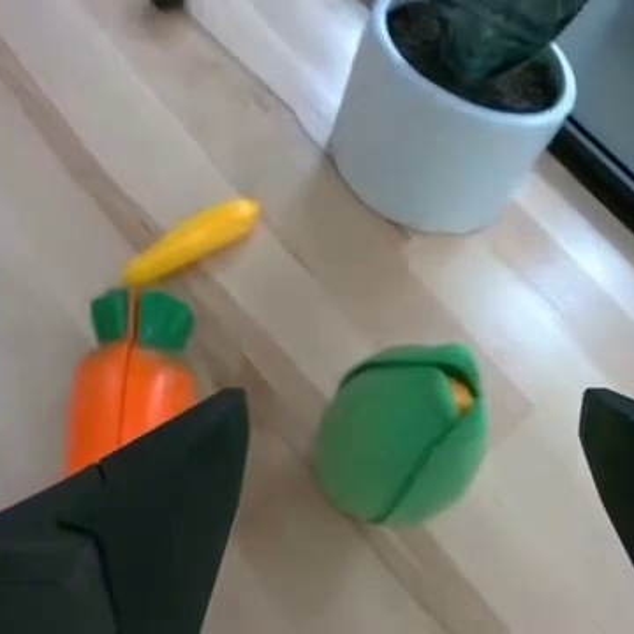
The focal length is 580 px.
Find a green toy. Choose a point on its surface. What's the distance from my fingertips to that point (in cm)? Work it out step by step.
Where the fingertips would meet: pixel (434, 411), depth ≈ 10.9 cm
Green toy: pixel (402, 437), depth ≈ 14.8 cm
Ahead = object depth - fingertip depth = 14.8 - 10.9 = 3.9 cm
Right of the fingertips ≈ -0.4 cm
Down from the fingertips ≈ 1.3 cm
Straight-line distance = sqrt(ahead^2 + right^2 + down^2) = sqrt(3.9^2 + (-0.4)^2 + 1.3^2) = 4.1 cm
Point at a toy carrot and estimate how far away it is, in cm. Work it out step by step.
Location: (136, 386)
Edges: (77, 378), (194, 389)
Apparent span = sqrt((194 - 77)^2 + (389 - 378)^2) = 118 px
Real span ≈ 3.4 cm
Depth = focal length * real span / apparent span = 580 * 3.4 / 118 = 16.7 cm
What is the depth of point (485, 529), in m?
0.217
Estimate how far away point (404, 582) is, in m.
0.199
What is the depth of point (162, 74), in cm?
28.7
